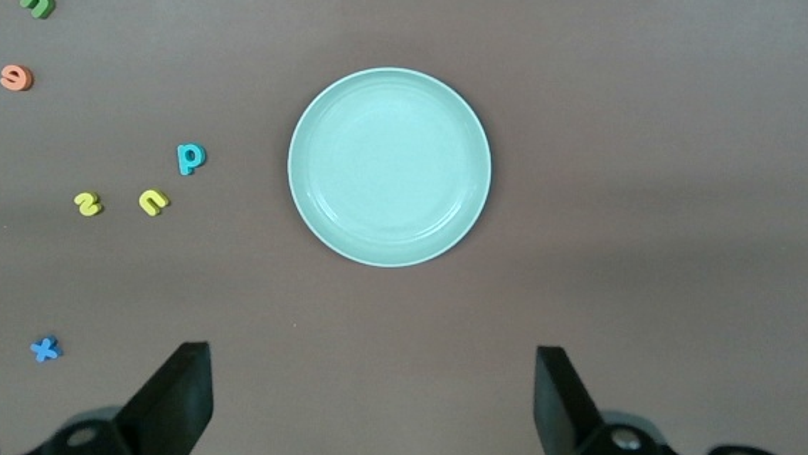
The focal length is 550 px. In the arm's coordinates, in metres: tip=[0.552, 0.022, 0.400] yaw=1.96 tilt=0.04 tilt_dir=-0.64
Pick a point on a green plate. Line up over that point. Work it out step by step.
Green plate: pixel (390, 168)
Spot straight below the gripper: (413, 164)
Error right in the image ≈ -0.023 m
Error up in the image ≈ -0.004 m
Image right, in the arm's axes = (cos(yaw), sin(yaw)) = (cos(1.96), sin(1.96)) = (-0.379, 0.925)
Image up, in the arm's axes = (-sin(yaw), cos(yaw)) = (-0.925, -0.379)
Move = error right × image right + error up × image up = -0.023 × (-0.379, 0.925) + (-0.004) × (-0.925, -0.379) = (0.012, -0.020) m
Goal = tip + move = (0.552, 0.022) + (0.012, -0.020) = (0.564, 0.002) m
Length of the move = √(0.012² + (-0.020)²) = 0.023 m
Lined up before moving (within 0.02 m)? 0.023 ≥ 0.02, so no
